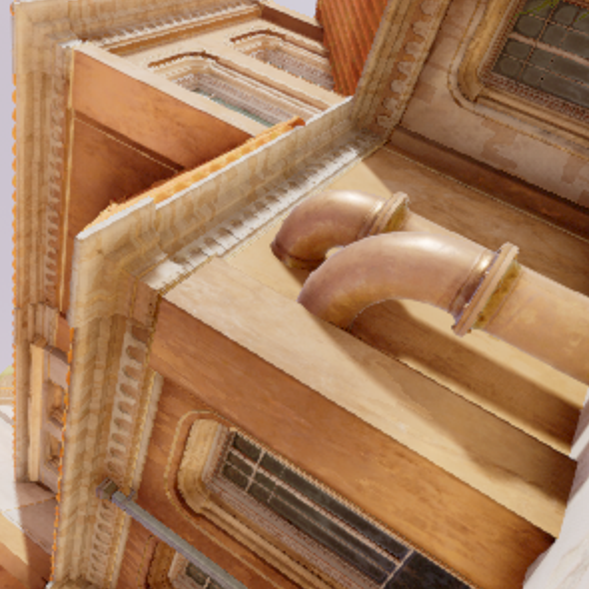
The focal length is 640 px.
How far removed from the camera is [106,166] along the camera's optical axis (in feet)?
29.7

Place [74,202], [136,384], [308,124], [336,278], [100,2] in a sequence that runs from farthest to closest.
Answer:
[74,202]
[100,2]
[308,124]
[136,384]
[336,278]

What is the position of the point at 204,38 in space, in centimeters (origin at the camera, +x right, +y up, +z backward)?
(-156, 419, -1071)

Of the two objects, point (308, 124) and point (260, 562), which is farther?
point (308, 124)

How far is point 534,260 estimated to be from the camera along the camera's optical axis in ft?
25.1

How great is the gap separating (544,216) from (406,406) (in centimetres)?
474

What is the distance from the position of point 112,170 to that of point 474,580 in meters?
6.97

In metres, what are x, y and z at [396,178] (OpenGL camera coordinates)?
(1.19, 1.42, -8.36)

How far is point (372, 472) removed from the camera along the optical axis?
15.7 feet

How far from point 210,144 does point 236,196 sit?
180 centimetres

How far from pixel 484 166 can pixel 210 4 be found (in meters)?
5.85

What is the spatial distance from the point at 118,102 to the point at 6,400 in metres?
13.1

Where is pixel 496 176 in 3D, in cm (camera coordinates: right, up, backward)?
(248, 147, -876)

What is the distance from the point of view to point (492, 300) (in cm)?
464

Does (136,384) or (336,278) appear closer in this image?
(336,278)

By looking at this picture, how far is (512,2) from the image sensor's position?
27.1 ft

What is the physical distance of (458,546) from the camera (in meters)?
4.72

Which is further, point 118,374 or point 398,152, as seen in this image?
point 398,152

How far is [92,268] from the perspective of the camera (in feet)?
15.8

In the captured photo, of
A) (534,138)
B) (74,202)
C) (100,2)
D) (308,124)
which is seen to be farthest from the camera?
(74,202)

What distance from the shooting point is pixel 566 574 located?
151 inches

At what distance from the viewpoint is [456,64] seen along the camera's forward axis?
853 cm

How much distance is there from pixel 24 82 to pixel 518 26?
6.33 metres
